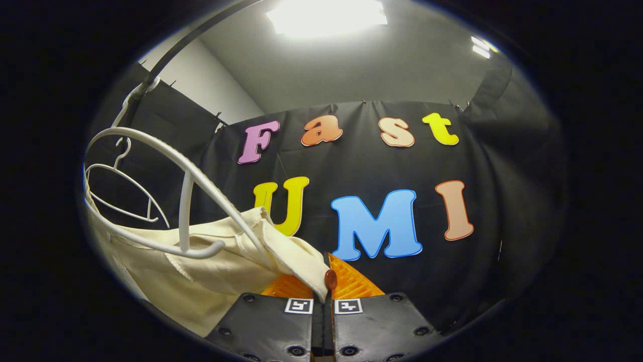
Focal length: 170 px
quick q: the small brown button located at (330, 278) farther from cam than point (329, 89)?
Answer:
No
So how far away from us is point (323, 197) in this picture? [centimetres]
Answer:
65.3
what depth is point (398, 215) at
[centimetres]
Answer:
55.2
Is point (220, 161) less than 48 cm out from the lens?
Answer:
No
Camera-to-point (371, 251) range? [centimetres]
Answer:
53.1
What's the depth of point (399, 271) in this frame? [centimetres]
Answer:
47.6
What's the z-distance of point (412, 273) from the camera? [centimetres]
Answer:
45.7
